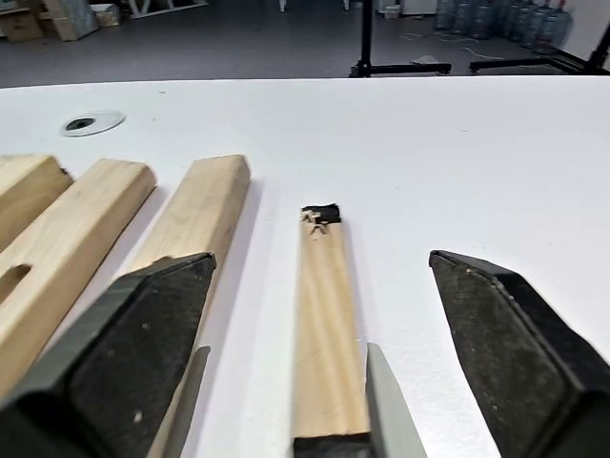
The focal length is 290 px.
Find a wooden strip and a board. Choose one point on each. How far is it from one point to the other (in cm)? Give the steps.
Wooden strip: at (53, 258), depth ≈ 13.7 cm
Board: at (331, 410), depth ≈ 9.4 cm
Difference across the image ≈ 13.8 cm
Depth difference = 13.7 − 9.4 = 4.3 cm
Distance = √(difference across the image² + depth difference²) = √(13.8² + 4.3²) = 14.5 cm
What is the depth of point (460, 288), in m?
0.078
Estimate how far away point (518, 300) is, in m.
0.061
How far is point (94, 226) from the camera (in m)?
0.155
